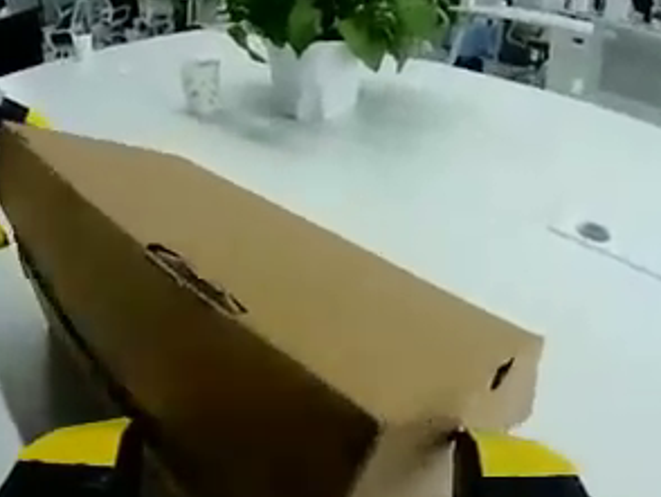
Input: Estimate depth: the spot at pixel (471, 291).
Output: 0.377m
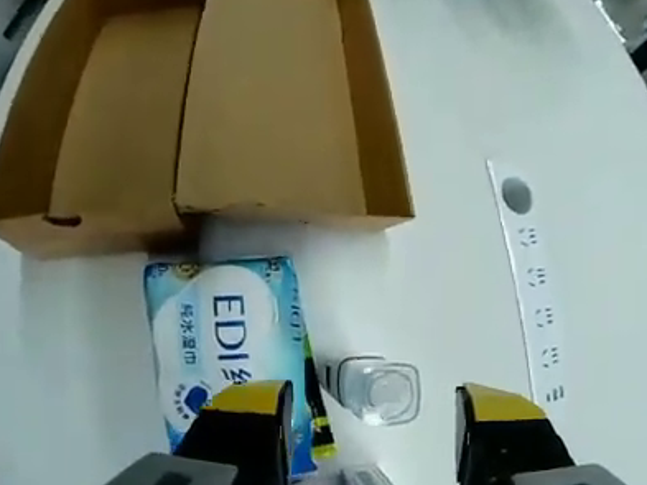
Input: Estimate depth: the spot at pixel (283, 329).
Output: 0.199m
